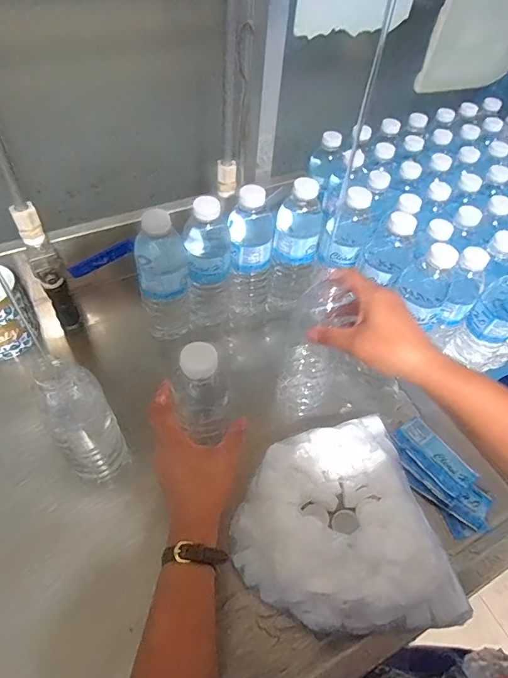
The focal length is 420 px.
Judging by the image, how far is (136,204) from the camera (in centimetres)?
70.0

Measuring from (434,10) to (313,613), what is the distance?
0.845 metres

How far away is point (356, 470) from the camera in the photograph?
0.483 meters

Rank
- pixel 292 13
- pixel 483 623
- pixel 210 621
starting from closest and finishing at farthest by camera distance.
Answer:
pixel 210 621 → pixel 292 13 → pixel 483 623

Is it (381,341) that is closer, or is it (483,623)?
(381,341)

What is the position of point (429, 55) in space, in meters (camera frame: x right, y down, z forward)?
(0.295, -0.476, 0.710)

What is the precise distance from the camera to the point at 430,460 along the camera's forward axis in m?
0.518

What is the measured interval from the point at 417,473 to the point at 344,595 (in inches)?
7.25

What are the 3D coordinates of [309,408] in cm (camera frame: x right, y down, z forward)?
(7.1, 9.0, 54.9)

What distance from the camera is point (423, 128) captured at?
2.477ft

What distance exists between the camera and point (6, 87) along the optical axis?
0.579 m

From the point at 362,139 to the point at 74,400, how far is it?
2.016 feet

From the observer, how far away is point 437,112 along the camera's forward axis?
0.754m

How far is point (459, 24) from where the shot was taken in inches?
27.21

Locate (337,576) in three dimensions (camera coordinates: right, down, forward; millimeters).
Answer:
(78, 222, 395)

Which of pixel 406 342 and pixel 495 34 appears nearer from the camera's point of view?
pixel 406 342

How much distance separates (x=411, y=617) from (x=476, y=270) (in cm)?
39.4

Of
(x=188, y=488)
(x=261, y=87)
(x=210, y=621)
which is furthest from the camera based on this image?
(x=261, y=87)

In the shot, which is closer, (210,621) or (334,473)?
(210,621)

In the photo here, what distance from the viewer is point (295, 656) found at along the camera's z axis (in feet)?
1.327

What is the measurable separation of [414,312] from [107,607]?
1.493 feet

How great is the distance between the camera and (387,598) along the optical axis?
0.385 meters

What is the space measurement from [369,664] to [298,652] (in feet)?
0.219
